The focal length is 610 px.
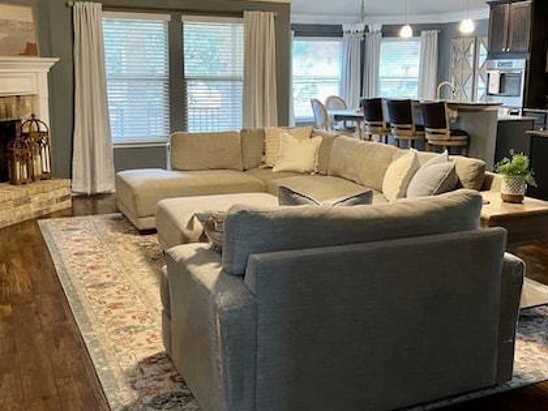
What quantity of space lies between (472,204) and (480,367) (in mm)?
682

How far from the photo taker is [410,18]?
10946mm

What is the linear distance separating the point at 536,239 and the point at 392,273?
1.46 metres

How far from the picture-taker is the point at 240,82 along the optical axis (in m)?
7.87

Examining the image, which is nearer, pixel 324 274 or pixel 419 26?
pixel 324 274

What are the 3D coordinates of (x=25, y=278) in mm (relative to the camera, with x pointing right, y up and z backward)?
(-1658, -484, -4073)

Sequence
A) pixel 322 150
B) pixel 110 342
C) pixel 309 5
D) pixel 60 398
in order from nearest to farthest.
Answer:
pixel 60 398 < pixel 110 342 < pixel 322 150 < pixel 309 5

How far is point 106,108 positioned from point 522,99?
5.78m

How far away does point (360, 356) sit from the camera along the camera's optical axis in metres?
2.30

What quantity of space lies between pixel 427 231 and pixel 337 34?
9.33 meters

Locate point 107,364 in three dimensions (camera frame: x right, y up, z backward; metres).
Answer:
(-0.79, -0.75, -2.91)

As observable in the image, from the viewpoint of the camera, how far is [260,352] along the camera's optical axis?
2.14 metres

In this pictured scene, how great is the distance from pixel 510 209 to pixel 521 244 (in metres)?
0.19

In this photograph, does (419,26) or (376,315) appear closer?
(376,315)

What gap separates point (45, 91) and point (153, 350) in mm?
4197

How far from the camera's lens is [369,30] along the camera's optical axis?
1096cm

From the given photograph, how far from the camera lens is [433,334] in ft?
7.92

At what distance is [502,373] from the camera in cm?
268

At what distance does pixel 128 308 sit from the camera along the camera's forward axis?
3577mm

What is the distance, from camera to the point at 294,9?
1059 cm

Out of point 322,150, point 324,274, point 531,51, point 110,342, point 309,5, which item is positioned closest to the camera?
point 324,274

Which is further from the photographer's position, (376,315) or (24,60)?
(24,60)

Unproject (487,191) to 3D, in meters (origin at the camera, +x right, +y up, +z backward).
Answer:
(1.32, 0.09, -3.77)
